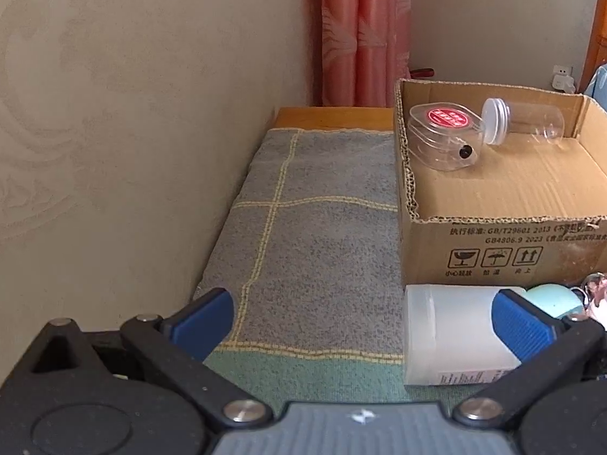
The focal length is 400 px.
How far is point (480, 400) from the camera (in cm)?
6.2
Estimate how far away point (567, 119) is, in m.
0.470
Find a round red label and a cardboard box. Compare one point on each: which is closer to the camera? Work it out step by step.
Round red label: at (440, 116), depth: about 41.2 cm
Cardboard box: at (533, 225), depth: about 25.1 cm
Depths: 25.1 < 41.2
Closer to the camera: cardboard box
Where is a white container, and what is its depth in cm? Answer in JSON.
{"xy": [452, 344], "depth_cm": 22.3}
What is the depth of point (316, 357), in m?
0.259
